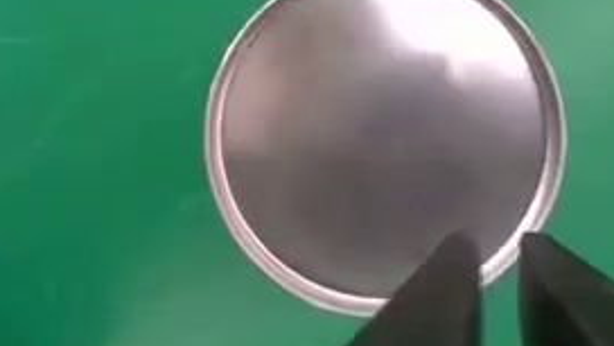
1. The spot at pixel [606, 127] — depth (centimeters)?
Around 23 centimeters.
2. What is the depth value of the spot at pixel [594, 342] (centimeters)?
7 centimeters from the camera.
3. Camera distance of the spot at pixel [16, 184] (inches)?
I'd say 9 inches.
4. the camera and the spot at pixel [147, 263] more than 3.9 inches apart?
yep
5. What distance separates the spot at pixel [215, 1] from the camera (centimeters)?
I'd say 23 centimeters.
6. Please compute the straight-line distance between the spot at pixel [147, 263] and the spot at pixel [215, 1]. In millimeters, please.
Close to 84 millimeters.
